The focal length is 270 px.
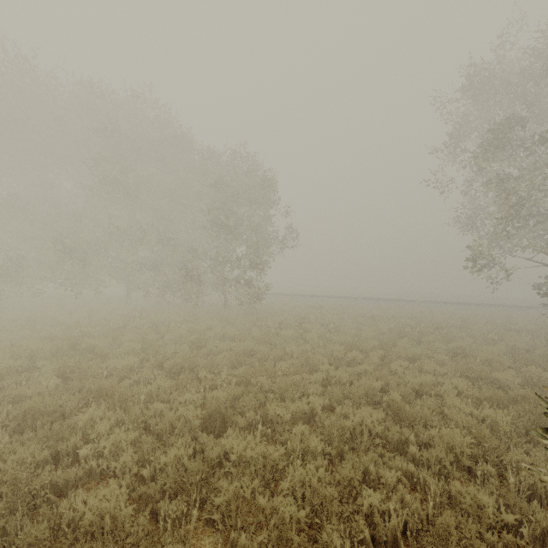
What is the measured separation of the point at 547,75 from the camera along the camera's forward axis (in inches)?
517

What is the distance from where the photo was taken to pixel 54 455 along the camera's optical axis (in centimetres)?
461

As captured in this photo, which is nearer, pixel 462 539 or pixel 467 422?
pixel 462 539

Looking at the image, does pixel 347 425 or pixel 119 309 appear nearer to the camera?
pixel 347 425

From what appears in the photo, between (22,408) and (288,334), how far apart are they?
32.1 ft

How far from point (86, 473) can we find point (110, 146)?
60.4 feet

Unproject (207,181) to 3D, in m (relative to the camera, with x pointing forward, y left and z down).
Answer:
(20.23, 4.90, -6.86)

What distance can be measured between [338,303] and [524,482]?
24.5m

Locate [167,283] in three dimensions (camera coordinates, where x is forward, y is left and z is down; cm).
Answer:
(2142, 833, 77)

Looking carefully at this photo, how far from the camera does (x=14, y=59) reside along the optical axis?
18.6m

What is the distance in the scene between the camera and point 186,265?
18.1 meters

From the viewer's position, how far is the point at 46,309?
16875 mm

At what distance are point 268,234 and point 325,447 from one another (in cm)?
1606

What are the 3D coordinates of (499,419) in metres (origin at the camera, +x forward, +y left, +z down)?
(5.61, -4.62, 2.97)

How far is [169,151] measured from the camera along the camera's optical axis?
66.0 feet

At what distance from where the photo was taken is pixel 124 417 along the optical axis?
5555 millimetres

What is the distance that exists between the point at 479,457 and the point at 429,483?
139cm

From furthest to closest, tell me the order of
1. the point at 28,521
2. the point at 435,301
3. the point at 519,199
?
the point at 435,301 > the point at 519,199 > the point at 28,521

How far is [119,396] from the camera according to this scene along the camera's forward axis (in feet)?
20.2

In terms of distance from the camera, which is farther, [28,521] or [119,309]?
[119,309]

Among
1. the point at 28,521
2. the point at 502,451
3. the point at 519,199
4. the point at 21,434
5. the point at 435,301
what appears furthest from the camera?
the point at 435,301

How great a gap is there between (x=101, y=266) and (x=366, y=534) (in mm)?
22077

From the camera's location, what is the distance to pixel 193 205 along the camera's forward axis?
66.2ft
